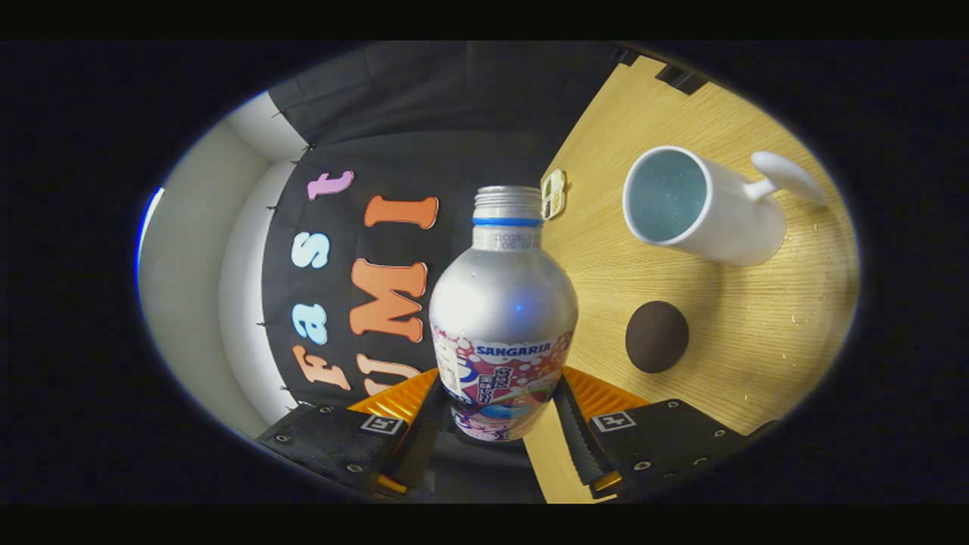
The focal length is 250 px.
- Estimate the distance between the camera and the bottle.
- 8.0 centimetres
- I'd like the distance from the camera to the brown coaster.
- 15.5 centimetres
- Would a 10 centimetres slot accommodate the bottle widthwise? True or false?
- True
- How far is the brown coaster seen at [657, 334] to the bottle seen at [503, 312]?
- 14.9 centimetres
